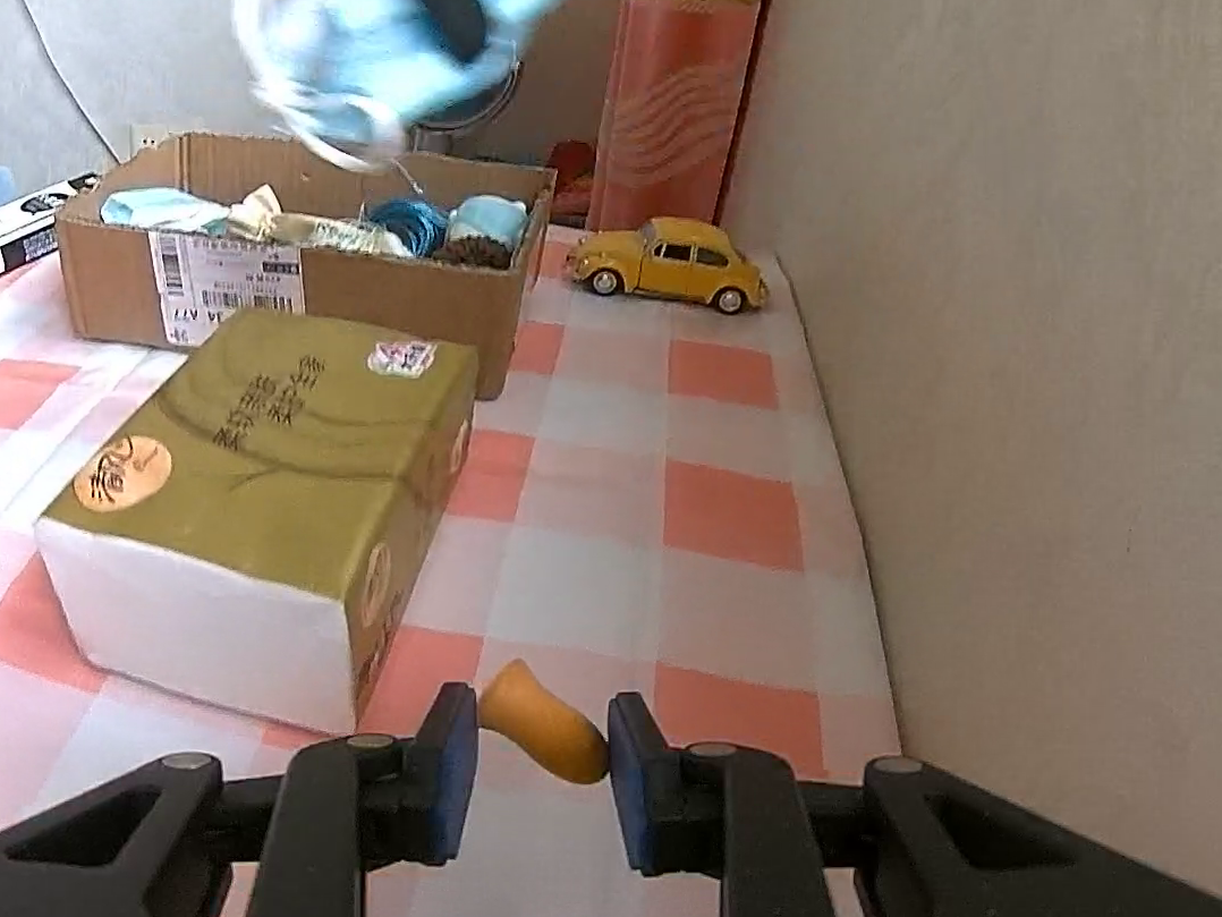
Question: What does the yellow toy car measure lengthwise?
Answer: I'd guess 110 millimeters.

Question: Which of the cardboard box at [235, 551] and the yellow toy car is at the greater distance from the camera?
Answer: the yellow toy car

